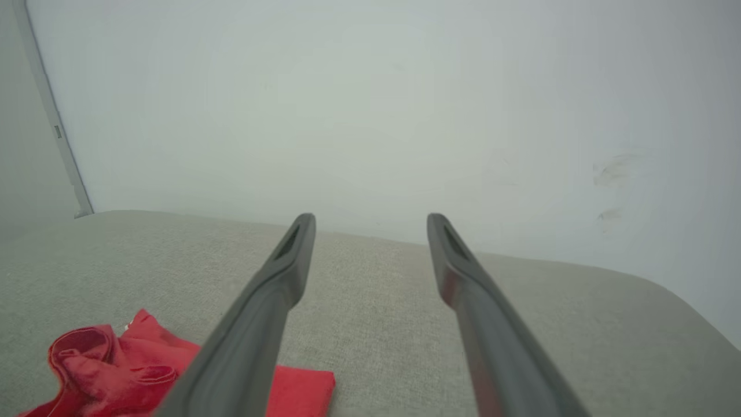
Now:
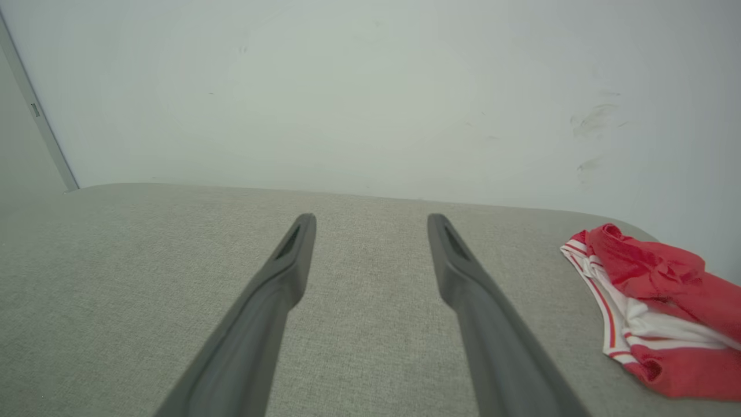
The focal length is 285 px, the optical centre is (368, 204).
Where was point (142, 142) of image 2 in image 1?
[158, 169]
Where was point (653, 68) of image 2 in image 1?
[676, 120]
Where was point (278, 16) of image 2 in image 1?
[298, 58]
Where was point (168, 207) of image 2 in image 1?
[175, 243]
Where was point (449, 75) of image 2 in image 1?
[465, 119]
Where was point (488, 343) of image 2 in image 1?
on the gripper
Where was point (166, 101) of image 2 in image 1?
[185, 132]
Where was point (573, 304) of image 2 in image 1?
[602, 388]
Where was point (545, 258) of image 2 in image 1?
[569, 327]
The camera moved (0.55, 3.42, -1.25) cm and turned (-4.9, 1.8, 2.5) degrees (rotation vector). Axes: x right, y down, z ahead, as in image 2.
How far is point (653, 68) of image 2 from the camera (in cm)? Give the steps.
In image 1: (676, 120)
Lens distortion: too large to triangulate
Depth ≈ 49.2 cm
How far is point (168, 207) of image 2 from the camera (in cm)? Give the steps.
In image 1: (175, 243)
Lens distortion: small
Corrected for the turn = (175, 243) rotated by (4.9, -1.8, -2.5) degrees = (165, 228)
Shift in y = 228 - 207 = 21 px
Pixels from centre = 228 - 204 = 24 px
Depth = (focal length · move down - pixels from centre · move ahead) / shift = (285 · 3.42 - 24 · (-1.25)) / 21 = (974.7 - (-30)) / 21 = 1004.7 / 21 = 47.8 cm
